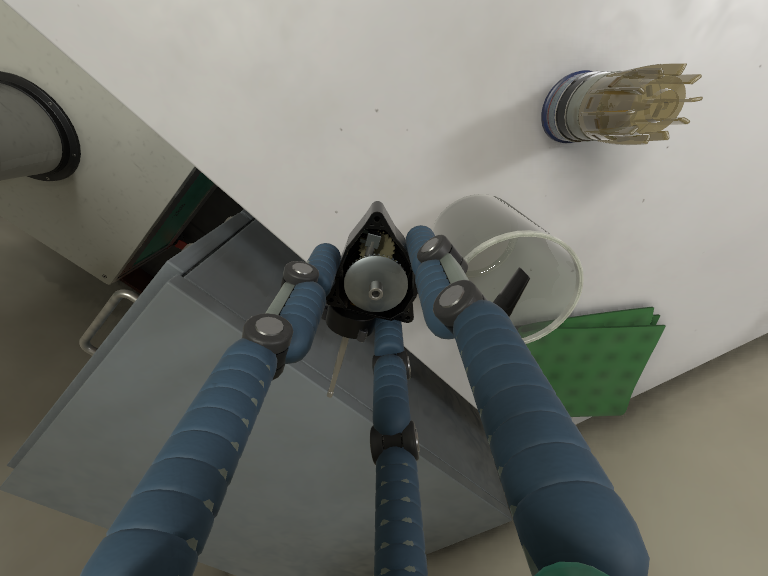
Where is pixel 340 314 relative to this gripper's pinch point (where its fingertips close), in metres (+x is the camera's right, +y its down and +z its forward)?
(-0.020, 0.017, -0.001)

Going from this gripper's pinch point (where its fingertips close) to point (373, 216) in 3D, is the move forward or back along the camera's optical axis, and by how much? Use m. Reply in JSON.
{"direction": "back", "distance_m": 0.023}

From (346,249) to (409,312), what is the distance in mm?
49

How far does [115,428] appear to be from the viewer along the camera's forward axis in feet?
1.052

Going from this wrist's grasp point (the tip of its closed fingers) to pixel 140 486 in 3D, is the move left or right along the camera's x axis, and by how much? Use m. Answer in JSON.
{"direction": "left", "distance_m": 0.041}

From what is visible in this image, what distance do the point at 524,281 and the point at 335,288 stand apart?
103 millimetres

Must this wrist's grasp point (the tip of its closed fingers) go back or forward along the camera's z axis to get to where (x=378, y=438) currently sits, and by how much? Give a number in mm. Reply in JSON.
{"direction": "back", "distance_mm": 46}

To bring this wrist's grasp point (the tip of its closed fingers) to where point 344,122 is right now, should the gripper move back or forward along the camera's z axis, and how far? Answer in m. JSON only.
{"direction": "forward", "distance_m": 0.083}

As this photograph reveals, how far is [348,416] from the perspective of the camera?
1.018 feet

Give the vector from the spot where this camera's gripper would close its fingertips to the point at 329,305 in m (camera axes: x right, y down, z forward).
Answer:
(-0.026, 0.013, 0.001)

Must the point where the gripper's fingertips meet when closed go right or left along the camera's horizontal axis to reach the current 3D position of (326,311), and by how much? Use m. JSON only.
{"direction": "left", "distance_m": 0.029}

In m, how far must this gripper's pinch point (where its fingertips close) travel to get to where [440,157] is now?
0.152

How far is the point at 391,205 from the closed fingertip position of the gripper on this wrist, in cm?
13.6

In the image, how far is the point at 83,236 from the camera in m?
0.740

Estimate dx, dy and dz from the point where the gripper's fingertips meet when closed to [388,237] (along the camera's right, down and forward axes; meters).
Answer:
(0.006, -0.023, -0.004)

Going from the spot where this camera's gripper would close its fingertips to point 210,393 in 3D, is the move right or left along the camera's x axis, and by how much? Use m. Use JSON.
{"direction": "left", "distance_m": 0.038}

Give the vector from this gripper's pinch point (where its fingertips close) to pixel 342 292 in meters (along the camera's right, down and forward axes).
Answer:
(-0.020, 0.006, 0.005)

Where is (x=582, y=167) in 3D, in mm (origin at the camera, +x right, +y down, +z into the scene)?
(170, -103, 266)

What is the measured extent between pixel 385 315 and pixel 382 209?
58mm

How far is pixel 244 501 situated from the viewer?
0.389m
